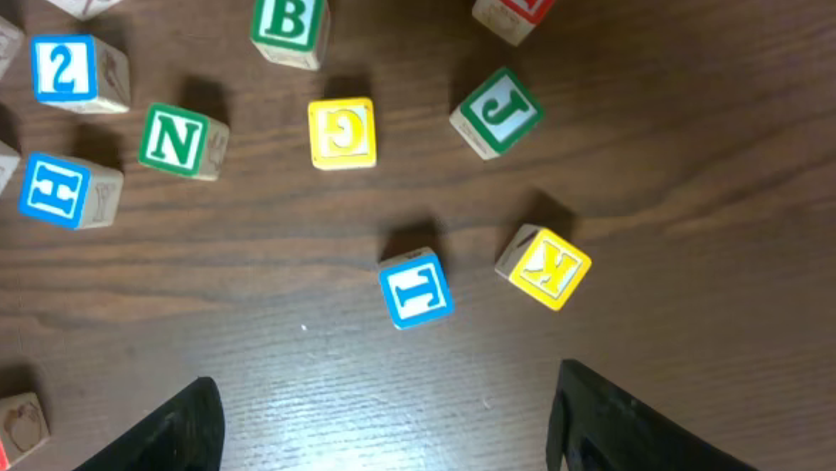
- Which side of the block at pixel (543, 265), right or left in the camera view, faces away from the blue-faced cube at pixel (411, 273)?
A. left
B. right
- B
- Measuring how far the block at pixel (543, 265) is from the yellow cube at pixel (341, 117), with the tape's end hooked on the yellow cube at pixel (341, 117), which way does the tape run across the photo: right or left?
A. left
B. right
- B
